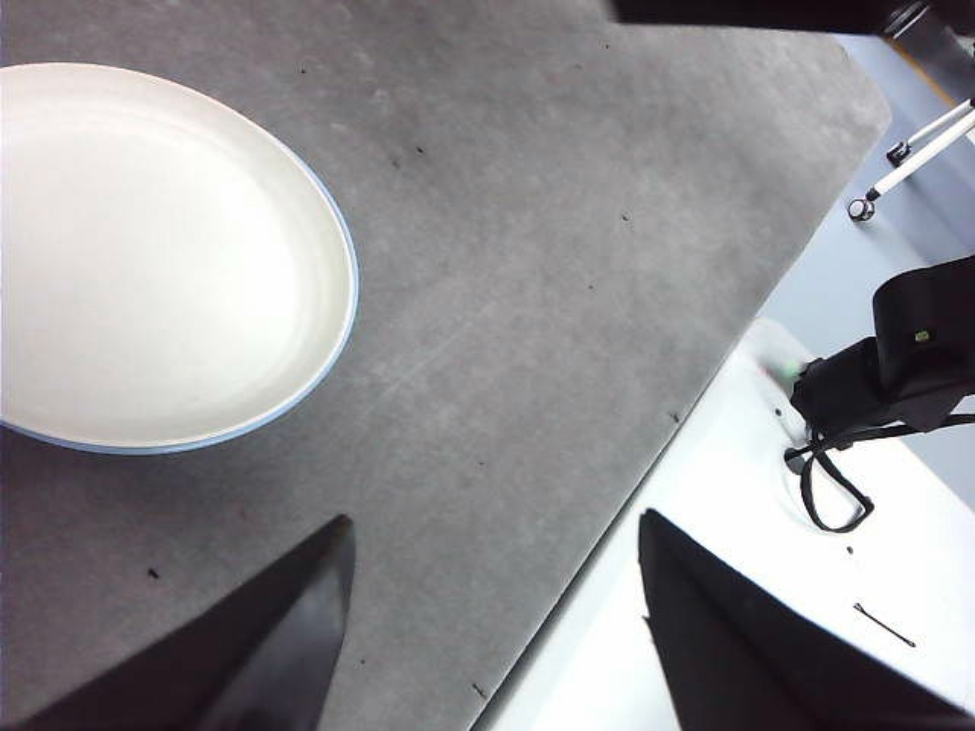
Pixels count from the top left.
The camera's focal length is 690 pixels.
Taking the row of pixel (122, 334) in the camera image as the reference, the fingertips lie below it.
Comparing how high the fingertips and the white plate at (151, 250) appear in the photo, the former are lower.
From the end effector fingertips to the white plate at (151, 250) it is 28.1 centimetres.
